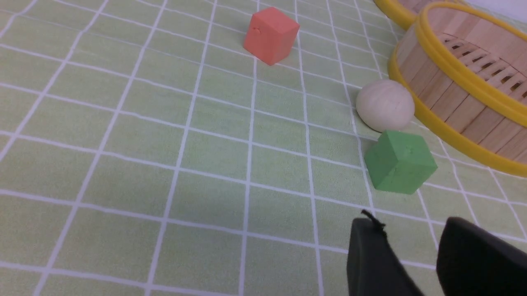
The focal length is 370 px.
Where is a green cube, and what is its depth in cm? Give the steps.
Location: (401, 165)
Edge pixels: (374, 187), (422, 138)
Apparent size = √((422 - 374)² + (187 - 138)²) = 69 px
Physical size ≈ 5.4 cm
Depth = focal length × physical size / apparent size = 370 × 5.4 / 69 = 29.0 cm
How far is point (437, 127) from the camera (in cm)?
37.3
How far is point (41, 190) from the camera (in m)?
0.206
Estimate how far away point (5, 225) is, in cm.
18.9
